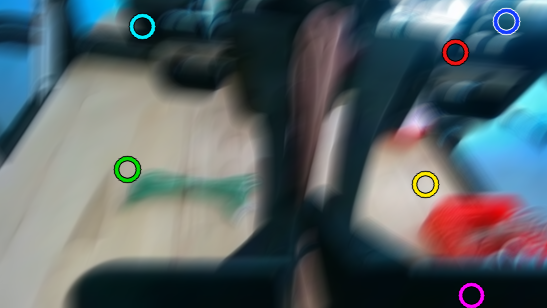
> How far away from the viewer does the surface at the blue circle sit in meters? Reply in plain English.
It's 0.104m away.
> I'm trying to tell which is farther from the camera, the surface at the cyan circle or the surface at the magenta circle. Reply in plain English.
The surface at the cyan circle lies farther out.
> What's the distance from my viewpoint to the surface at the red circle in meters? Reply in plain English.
Its depth is about 0.126m.
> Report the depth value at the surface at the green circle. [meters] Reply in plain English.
About 0.387m from the camera.
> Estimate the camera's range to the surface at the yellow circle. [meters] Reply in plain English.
The depth is 0.512m.
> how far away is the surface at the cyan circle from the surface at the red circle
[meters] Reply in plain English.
Close to 0.145m.
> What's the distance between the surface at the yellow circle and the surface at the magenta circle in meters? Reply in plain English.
Approximately 0.537m.
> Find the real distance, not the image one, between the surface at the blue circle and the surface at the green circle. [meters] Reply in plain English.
I'd say 0.418m.
